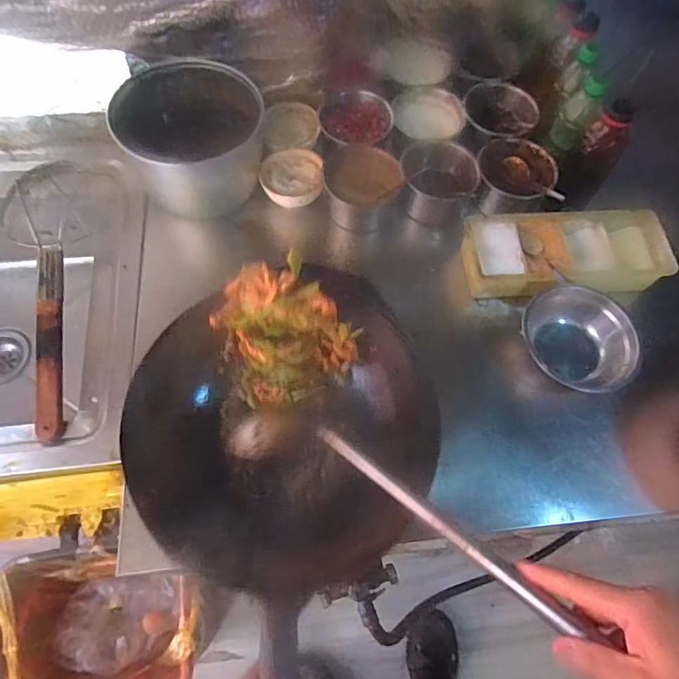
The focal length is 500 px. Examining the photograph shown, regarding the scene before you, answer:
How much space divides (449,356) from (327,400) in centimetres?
20.3

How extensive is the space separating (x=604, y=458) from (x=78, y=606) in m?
1.019

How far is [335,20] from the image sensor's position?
0.781 meters

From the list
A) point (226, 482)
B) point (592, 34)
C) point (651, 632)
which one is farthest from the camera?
point (592, 34)

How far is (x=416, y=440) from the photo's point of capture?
0.558 meters

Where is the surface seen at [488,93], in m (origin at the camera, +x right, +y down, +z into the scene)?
(0.281, -0.462, 0.933)

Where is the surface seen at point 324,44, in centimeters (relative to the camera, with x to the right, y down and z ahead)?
(-2.4, -47.8, 80.4)

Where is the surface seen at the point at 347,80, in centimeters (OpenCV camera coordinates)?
(1.4, -44.4, 85.0)

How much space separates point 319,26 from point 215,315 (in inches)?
20.89

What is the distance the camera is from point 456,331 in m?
0.746

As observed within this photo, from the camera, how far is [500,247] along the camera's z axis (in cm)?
76.0

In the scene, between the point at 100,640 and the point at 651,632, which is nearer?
the point at 651,632

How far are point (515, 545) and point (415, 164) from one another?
34.09 inches

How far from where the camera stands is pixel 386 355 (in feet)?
1.955

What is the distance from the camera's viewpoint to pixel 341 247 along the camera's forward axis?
0.899 metres

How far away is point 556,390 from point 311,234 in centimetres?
48.7

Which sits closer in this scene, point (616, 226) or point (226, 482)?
point (226, 482)

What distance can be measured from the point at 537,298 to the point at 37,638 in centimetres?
108.4

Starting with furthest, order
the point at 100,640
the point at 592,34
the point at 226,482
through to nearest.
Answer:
the point at 100,640
the point at 592,34
the point at 226,482

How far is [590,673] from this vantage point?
0.354 metres

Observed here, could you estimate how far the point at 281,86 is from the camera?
2.760 ft

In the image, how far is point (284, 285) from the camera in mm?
492
